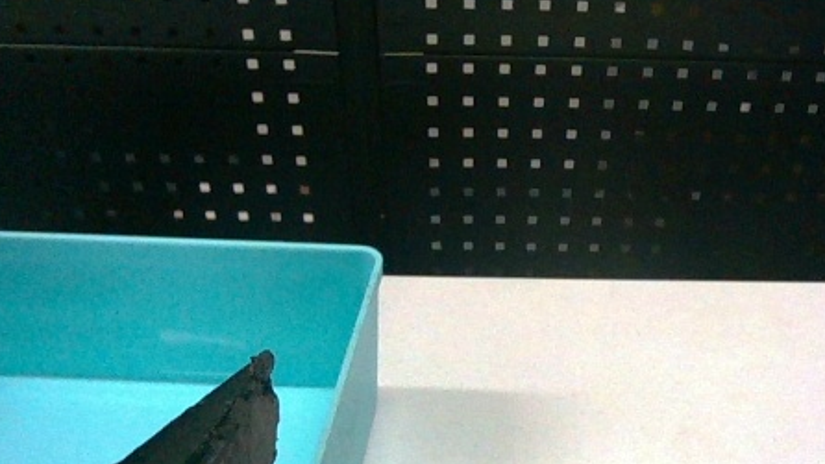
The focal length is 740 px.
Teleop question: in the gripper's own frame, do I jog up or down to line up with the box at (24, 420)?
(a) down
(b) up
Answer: (a) down
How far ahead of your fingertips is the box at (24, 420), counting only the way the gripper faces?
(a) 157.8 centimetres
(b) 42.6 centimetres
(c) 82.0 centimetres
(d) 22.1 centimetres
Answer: (d) 22.1 centimetres
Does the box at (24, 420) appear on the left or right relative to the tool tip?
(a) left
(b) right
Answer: (a) left
